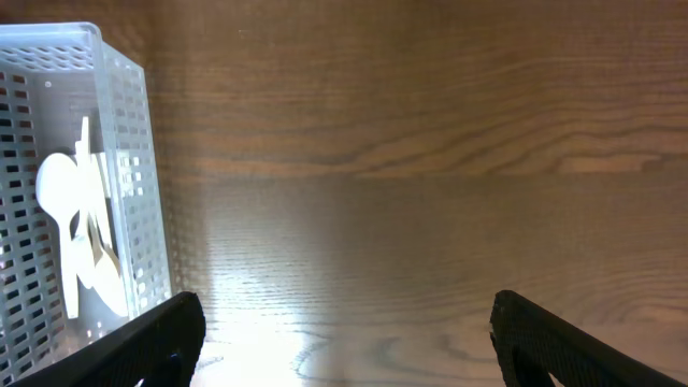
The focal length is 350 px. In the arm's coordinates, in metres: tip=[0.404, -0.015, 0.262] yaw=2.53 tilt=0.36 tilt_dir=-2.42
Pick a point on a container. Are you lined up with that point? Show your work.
Container: pixel (70, 80)
Where the gripper would land: (318, 205)
Error right in the picture ≈ -0.241 m
Error up in the picture ≈ 0.122 m
Picture right, in the arm's axes = (cos(yaw), sin(yaw)) = (cos(2.53), sin(2.53)) = (-0.819, 0.574)
Picture up, in the arm's axes = (-sin(yaw), cos(yaw)) = (-0.574, -0.819)
Move = error right · picture right + error up · picture up = -0.241 · (-0.819, 0.574) + 0.122 · (-0.574, -0.819) = (0.127, -0.238) m
New position = tip + move = (0.404, -0.015) + (0.127, -0.238) = (0.531, -0.253) m
Length of the move = √(0.127² + (-0.238)²) = 0.270 m
Lined up (within 0.02 m)? 0.270 ≥ 0.02, so no
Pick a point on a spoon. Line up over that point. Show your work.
Spoon: pixel (58, 182)
Where the gripper would land: (318, 205)
Error right in the picture ≈ -0.252 m
Error up in the picture ≈ 0.023 m
Picture right, in the arm's axes = (cos(yaw), sin(yaw)) = (cos(2.53), sin(2.53)) = (-0.819, 0.574)
Picture up, in the arm's axes = (-sin(yaw), cos(yaw)) = (-0.574, -0.819)
Move = error right · picture right + error up · picture up = -0.252 · (-0.819, 0.574) + 0.023 · (-0.574, -0.819) = (0.193, -0.163) m
New position = tip + move = (0.404, -0.015) + (0.193, -0.163) = (0.597, -0.178) m
Length of the move = √(0.193² + (-0.163)²) = 0.253 m
Lined up already (within 0.02 m)? 0.253 ≥ 0.02, so no
